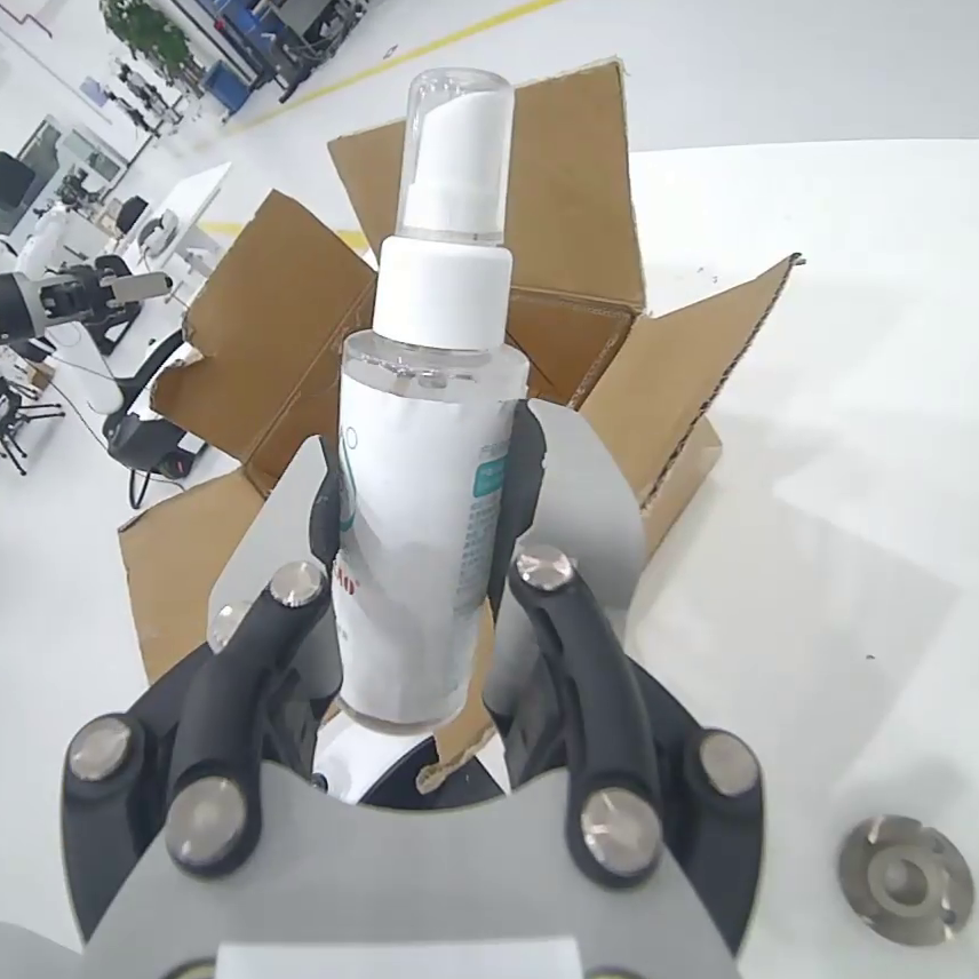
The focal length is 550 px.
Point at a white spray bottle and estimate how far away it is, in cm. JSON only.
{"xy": [429, 381], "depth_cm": 10.5}
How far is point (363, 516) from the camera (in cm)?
11.7
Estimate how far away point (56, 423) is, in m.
4.400
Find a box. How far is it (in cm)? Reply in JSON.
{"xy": [271, 318], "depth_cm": 50.2}
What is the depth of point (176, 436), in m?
2.346
